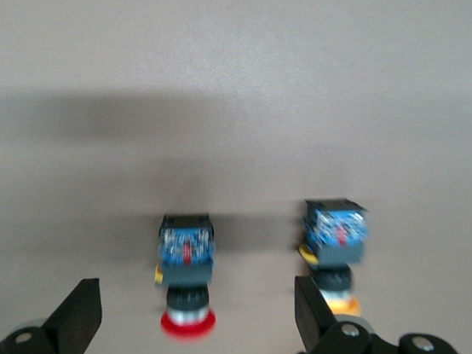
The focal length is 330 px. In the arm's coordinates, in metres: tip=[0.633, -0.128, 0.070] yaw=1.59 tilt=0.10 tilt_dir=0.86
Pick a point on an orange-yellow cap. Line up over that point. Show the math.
Orange-yellow cap: pixel (343, 306)
Spot straight below the gripper: (195, 244)
Gap right in the image ≈ 0.099 m
Gap up in the image ≈ -0.050 m
Image right, in the arm's axes = (cos(yaw), sin(yaw)) = (cos(1.59), sin(1.59)) = (-0.019, 1.000)
Image up, in the arm's axes = (-sin(yaw), cos(yaw)) = (-1.000, -0.019)
Move = gap right · image right + gap up · image up = 0.099 · (-0.019, 1.000) + (-0.050) · (-1.000, -0.019) = (0.048, 0.100) m
Target = tip + move = (0.633, -0.128) + (0.048, 0.100) = (0.681, -0.028) m
Distance to move = √(0.048² + 0.100²) = 0.111 m
Lined up before the move (within 0.02 m)? 0.111 ≥ 0.02, so no
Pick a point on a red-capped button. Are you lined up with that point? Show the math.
Red-capped button: pixel (187, 277)
Spot straight below the gripper: (195, 244)
Gap right in the image ≈ -0.006 m
Gap up in the image ≈ -0.021 m
Image right, in the arm's axes = (cos(yaw), sin(yaw)) = (cos(1.59), sin(1.59)) = (-0.019, 1.000)
Image up, in the arm's axes = (-sin(yaw), cos(yaw)) = (-1.000, -0.019)
Move = gap right · image right + gap up · image up = -0.006 · (-0.019, 1.000) + (-0.021) · (-1.000, -0.019) = (0.021, -0.006) m
Target = tip + move = (0.633, -0.128) + (0.021, -0.006) = (0.654, -0.134) m
Distance to move = √(0.021² + (-0.006)²) = 0.022 m
Lined up (within 0.02 m)? 0.022 ≥ 0.02, so no
